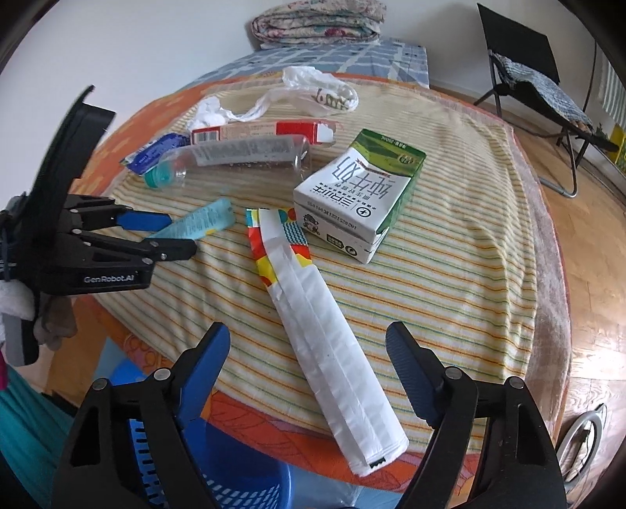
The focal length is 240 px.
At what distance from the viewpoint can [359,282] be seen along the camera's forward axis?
0.17 meters

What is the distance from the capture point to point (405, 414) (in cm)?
12.0

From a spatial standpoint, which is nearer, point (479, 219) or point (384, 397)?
point (384, 397)

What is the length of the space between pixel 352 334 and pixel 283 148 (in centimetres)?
17.5

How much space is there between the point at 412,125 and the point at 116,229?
40.4 cm

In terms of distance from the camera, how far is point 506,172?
0.21 m

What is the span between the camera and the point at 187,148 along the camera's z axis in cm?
22.2

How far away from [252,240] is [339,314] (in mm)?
84

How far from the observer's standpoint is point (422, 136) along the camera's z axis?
0.813 ft

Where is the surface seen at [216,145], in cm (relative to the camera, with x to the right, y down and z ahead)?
(-9.4, -11.7, 21.5)

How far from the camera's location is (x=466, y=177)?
0.21 metres

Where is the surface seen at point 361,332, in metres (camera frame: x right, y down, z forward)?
(0.035, 0.047, 0.149)

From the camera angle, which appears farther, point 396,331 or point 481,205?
point 481,205

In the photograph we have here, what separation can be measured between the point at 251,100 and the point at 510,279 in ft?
1.47

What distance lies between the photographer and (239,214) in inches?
8.13

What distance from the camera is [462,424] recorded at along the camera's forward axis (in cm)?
4.6

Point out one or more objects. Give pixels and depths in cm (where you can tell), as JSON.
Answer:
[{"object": "long white wrapper", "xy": [333, 352], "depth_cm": 13.3}, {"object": "green milk carton", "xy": [364, 196], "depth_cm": 15.4}, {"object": "striped cloth", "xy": [450, 243], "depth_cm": 17.2}, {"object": "blue basket", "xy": [235, 482]}]

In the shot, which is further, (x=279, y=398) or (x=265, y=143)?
(x=265, y=143)
